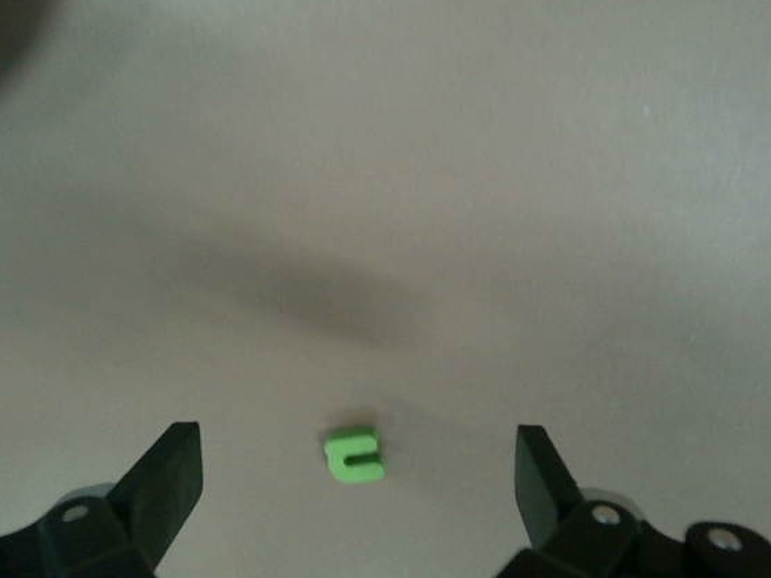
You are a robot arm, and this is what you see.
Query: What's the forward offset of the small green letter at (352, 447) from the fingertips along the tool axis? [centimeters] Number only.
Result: 7.0
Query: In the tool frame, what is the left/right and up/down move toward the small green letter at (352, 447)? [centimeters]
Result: left 0.7 / down 3.1
